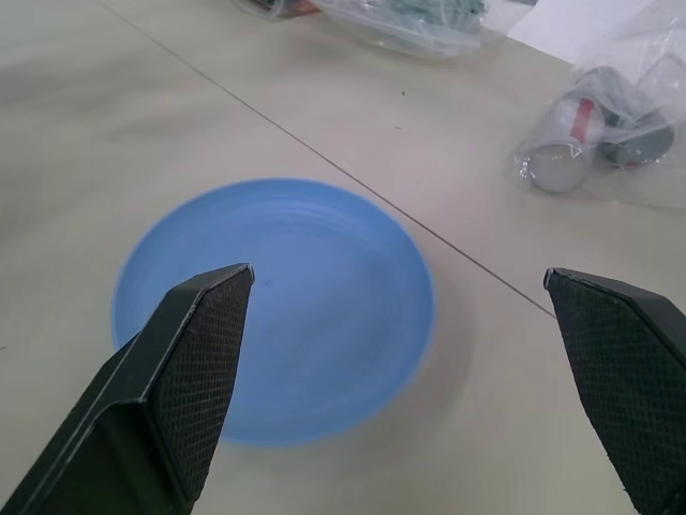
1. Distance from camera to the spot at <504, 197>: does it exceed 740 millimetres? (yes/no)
No.
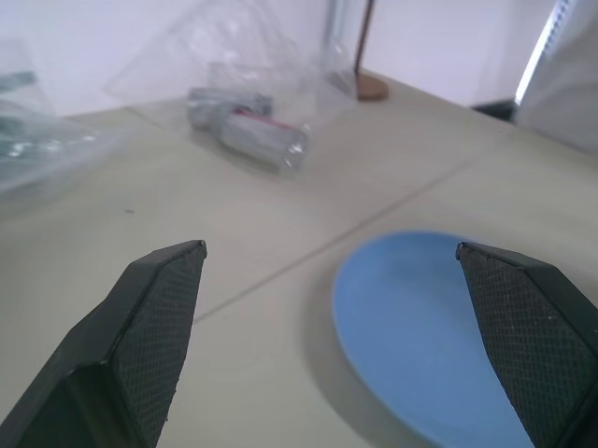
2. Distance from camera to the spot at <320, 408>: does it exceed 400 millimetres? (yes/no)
No.
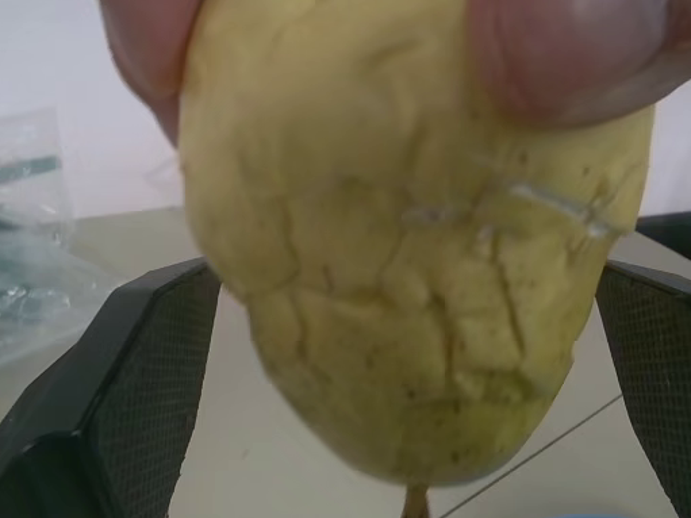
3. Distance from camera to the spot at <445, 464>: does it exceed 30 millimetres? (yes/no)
Yes.
